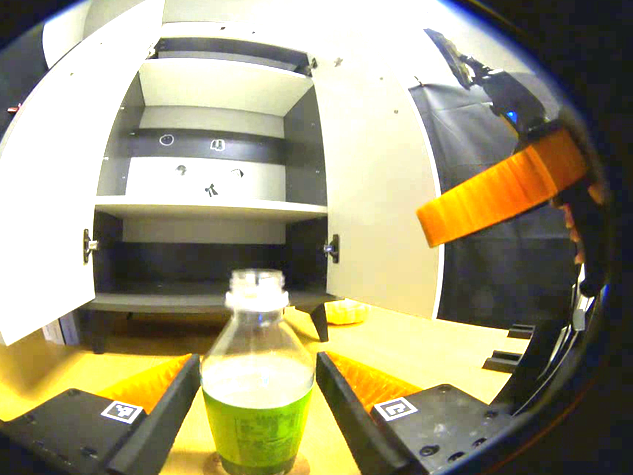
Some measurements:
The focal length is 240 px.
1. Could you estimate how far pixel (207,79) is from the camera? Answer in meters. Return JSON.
{"answer_m": 0.476}
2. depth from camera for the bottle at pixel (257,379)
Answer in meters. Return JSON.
{"answer_m": 0.095}
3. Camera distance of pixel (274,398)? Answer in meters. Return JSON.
{"answer_m": 0.092}
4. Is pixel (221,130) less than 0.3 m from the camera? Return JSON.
{"answer": false}
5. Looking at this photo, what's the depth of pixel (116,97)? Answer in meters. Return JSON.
{"answer_m": 0.262}
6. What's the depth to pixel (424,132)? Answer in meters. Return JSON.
{"answer_m": 0.289}
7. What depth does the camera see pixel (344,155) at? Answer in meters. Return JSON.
{"answer_m": 0.449}
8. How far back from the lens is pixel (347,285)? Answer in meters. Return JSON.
{"answer_m": 0.437}
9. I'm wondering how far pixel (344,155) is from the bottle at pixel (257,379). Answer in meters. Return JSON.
{"answer_m": 0.452}
